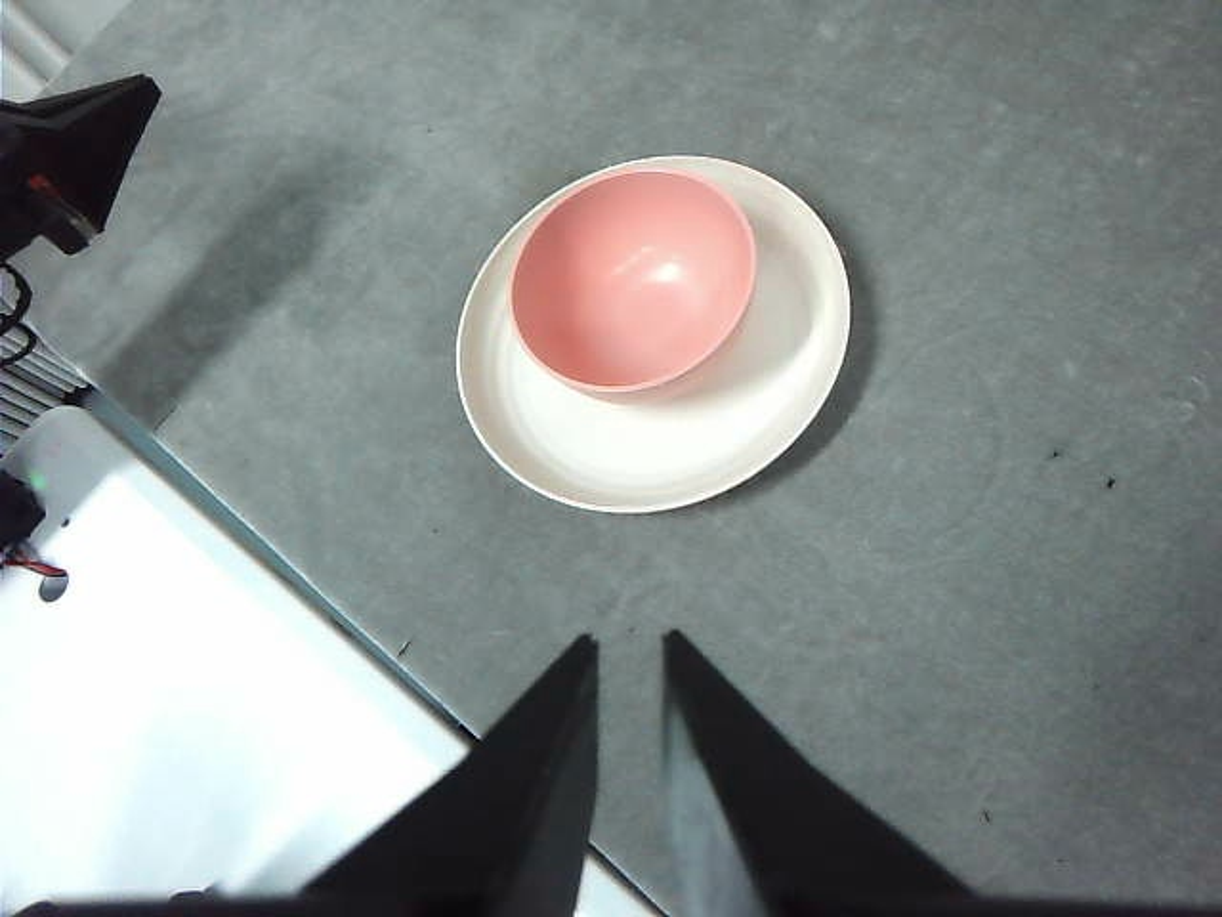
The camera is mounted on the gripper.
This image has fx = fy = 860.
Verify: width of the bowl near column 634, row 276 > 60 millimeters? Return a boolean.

true

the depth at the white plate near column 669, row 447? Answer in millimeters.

Maybe 423 millimeters.

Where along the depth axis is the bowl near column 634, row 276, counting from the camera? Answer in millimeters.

The bowl near column 634, row 276 sits about 457 millimeters away.

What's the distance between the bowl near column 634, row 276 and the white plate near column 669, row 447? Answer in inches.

About 3.9 inches apart.

